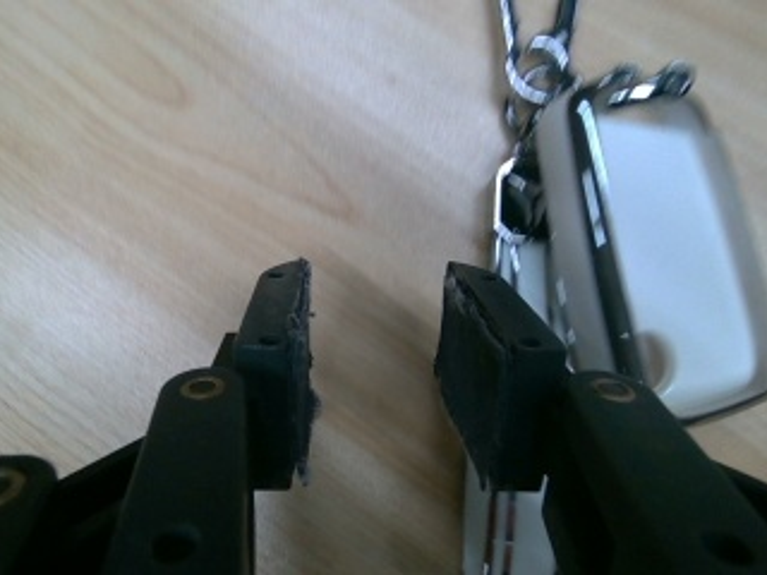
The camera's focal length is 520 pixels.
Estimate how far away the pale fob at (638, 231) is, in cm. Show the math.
Physical size ≈ 7.3 cm
Opposite edges: (598, 84), (691, 421)
Size in pixels = √((691 − 598)² + (421 − 84)²) = 350 px
Depth = focal length × physical size / size in pixels = 520 × 7.3 / 350 = 10.8 cm
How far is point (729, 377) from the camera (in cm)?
10.5
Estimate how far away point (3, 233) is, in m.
0.124
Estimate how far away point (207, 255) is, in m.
0.121
